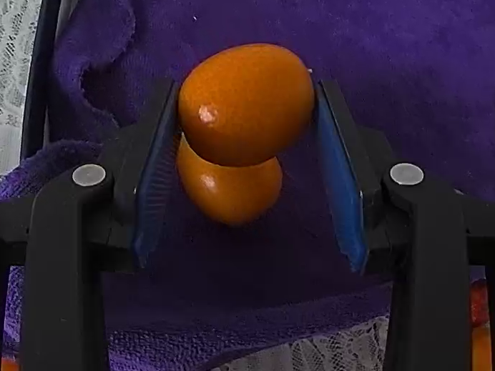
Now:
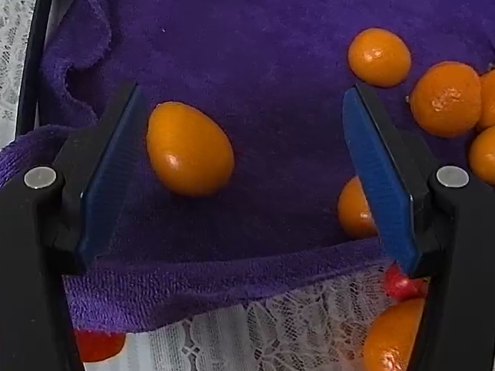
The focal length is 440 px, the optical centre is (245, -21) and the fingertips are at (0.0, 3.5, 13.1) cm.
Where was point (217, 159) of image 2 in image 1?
[262, 175]
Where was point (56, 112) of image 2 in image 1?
[71, 120]
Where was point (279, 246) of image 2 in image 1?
[333, 282]
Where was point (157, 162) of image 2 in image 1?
[190, 183]
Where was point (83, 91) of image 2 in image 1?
[102, 94]
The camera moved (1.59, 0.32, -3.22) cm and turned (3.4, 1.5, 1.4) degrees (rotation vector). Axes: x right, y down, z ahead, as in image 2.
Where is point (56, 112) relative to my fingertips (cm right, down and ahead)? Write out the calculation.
Match in image 1: (71, 120)
Lens distortion: large, but it has little effect on this depth
Corrected for the turn = (71, 120) rotated by (-3.4, -1.5, -1.4) degrees = (58, 156)
Parallax in y = 156 - 112 = 44 px
Pixels from centre = 156 - (-21) = 177 px
Depth = (focal length * move down - pixels from centre * move ahead) / parallax = (440 * 0.32 - 177 * (-3.22)) / 44 = (140.8 - (-569.94)) / 44 = 710.74 / 44 = 16.2 cm
Right of the camera ≈ -7.7 cm
Down from the camera ≈ 5.4 cm
Offset = (right, down, depth) - fingertips = (-7.7, 5.4, 16.2) - (0.0, 3.5, 13.1) = (-7.7, 1.9, 3.1) cm
Between the fingers? no
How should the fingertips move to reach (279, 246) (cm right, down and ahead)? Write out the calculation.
Match in image 1: (333, 282)
Lens distortion: too large to triangulate
Estimated depth ≈ 15.7 cm
Right of the camera ≈ 1.4 cm
Down from the camera ≈ 11.0 cm
Offset = (right, down, depth) - fingertips = (1.4, 11.0, 15.7) - (0.0, 3.5, 13.1) = (1.4, 7.5, 2.6) cm
Between the fingers? no
